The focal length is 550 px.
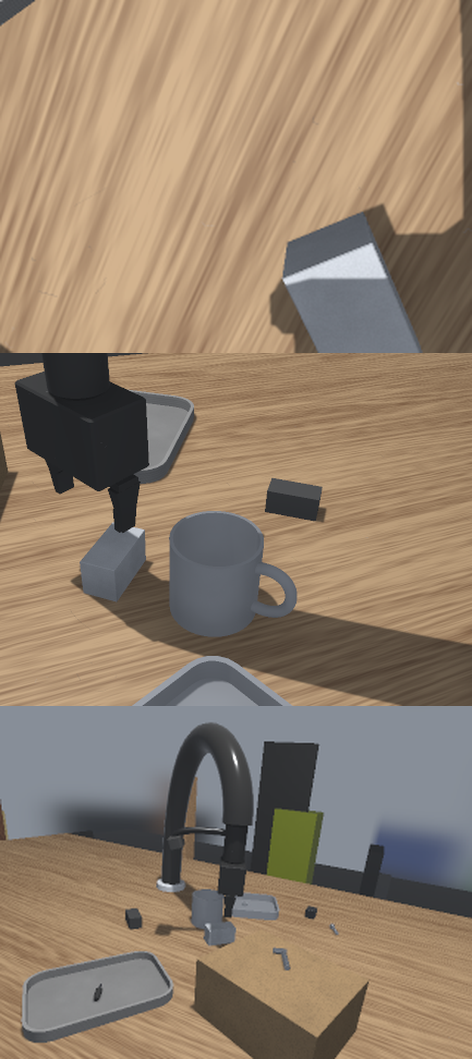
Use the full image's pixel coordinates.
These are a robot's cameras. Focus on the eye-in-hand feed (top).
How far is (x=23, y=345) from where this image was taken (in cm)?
24.4

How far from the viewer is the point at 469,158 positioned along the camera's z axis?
200mm

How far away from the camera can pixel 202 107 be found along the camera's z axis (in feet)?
0.690

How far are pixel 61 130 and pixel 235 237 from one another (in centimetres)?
7.7

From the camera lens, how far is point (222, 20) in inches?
7.97

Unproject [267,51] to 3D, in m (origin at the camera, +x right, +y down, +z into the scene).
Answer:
(0.012, -0.045, 0.203)

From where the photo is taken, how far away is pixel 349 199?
0.210 metres

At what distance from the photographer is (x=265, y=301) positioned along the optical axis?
0.225 meters

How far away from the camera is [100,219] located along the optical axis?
0.742 ft

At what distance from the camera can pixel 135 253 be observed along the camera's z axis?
0.228 m

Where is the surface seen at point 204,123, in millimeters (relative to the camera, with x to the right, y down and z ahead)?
(-11, -20, 212)
